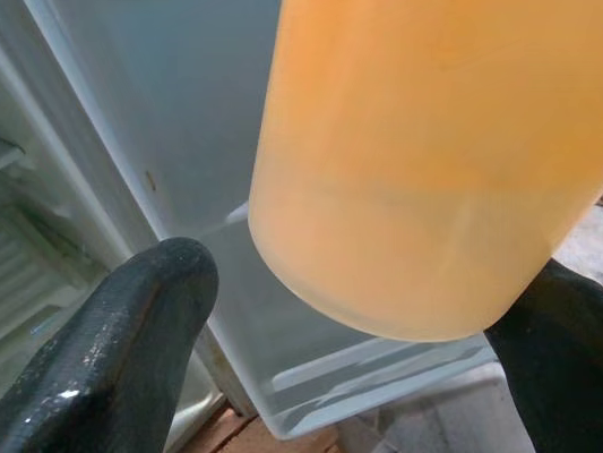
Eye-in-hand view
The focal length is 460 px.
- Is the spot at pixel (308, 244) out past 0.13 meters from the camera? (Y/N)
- N
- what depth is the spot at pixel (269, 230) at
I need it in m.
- 0.084 meters
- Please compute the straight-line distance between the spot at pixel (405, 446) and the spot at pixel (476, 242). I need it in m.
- 0.873 meters
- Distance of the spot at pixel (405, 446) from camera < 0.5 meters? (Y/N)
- N
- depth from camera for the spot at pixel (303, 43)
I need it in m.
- 0.064 meters
